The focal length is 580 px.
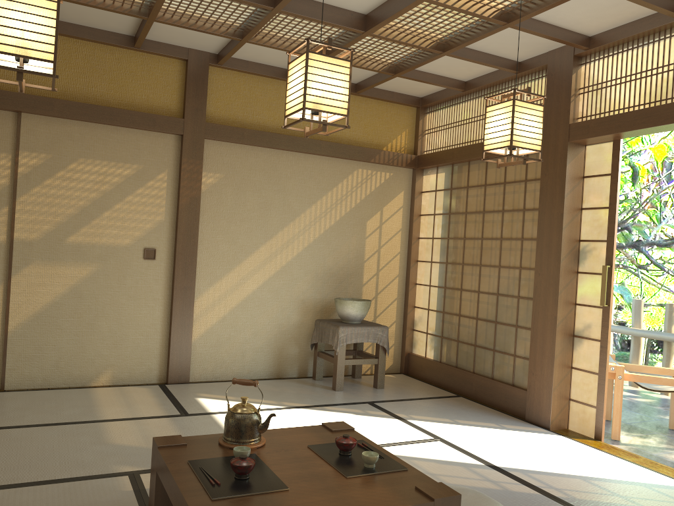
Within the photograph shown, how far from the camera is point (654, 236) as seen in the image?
949 centimetres

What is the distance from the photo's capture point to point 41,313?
4794mm

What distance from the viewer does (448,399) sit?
526cm

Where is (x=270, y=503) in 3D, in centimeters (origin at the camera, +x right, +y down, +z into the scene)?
(-24, 90, 210)

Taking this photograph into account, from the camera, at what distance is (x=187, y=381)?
5.27 m

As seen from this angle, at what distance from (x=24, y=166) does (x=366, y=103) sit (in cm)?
327

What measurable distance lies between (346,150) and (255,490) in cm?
423

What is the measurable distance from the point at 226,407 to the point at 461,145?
11.0 ft

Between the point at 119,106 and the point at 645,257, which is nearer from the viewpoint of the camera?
the point at 119,106

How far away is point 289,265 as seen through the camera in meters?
5.76

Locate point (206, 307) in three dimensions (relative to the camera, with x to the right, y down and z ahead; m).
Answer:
(-1.21, 0.50, 5.40)

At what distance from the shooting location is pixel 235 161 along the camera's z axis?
5489mm

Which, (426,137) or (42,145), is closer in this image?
(42,145)

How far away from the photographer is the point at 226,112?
5.43m

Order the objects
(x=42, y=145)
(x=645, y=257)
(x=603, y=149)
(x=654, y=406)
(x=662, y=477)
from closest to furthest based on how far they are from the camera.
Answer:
(x=662, y=477)
(x=603, y=149)
(x=42, y=145)
(x=654, y=406)
(x=645, y=257)

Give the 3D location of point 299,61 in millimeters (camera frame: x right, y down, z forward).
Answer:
(-162, -835, 2550)

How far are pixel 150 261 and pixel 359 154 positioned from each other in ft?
7.65

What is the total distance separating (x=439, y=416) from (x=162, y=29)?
12.7 feet

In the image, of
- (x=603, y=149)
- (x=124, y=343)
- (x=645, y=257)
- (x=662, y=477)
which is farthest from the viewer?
(x=645, y=257)

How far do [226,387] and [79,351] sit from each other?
1.27m

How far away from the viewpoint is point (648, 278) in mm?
9517

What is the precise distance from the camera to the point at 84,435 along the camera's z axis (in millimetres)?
3709

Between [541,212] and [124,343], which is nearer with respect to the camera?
[541,212]
